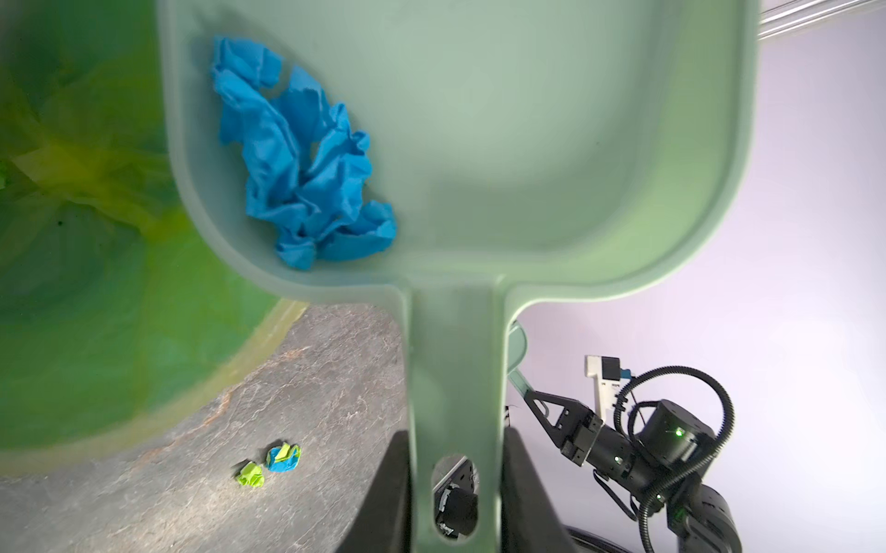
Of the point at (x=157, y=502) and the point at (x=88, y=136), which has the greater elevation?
point at (x=88, y=136)
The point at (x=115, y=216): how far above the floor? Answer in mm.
38
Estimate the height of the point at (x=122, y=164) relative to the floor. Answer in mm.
49
